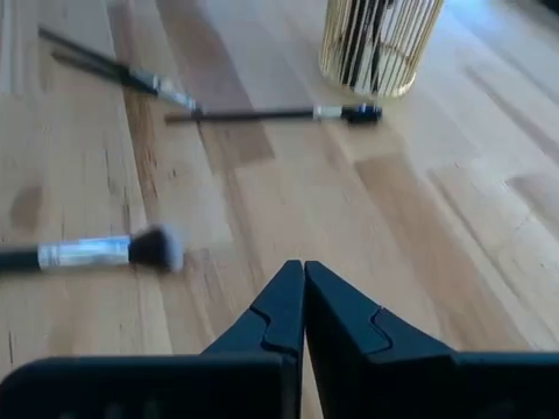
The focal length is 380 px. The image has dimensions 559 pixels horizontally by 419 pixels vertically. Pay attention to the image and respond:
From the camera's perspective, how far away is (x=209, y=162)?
9.47 inches

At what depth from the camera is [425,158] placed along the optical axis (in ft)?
0.82

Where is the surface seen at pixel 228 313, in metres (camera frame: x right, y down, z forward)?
(-0.025, 0.051, 0.185)

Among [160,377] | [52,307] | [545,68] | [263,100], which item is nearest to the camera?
[160,377]

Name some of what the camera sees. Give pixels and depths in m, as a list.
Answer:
- cup (376,42): 0.257 m
- fluffy-tipped brush (68,255): 0.192 m

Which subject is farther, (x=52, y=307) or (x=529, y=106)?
(x=529, y=106)

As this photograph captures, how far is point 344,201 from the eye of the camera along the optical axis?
227 mm

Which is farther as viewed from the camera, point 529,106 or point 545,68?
point 545,68

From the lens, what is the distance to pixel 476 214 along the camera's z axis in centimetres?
22.7

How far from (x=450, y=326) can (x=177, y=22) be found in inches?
12.53

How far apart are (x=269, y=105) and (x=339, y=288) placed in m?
0.21

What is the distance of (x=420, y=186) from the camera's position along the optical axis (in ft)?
0.78

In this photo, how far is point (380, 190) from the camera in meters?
0.23

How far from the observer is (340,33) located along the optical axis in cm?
26.5

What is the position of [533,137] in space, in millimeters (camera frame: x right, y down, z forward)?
(180, -51, 267)

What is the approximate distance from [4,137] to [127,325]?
0.16m

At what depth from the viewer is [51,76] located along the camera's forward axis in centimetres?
28.2

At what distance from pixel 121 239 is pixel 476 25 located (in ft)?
1.18
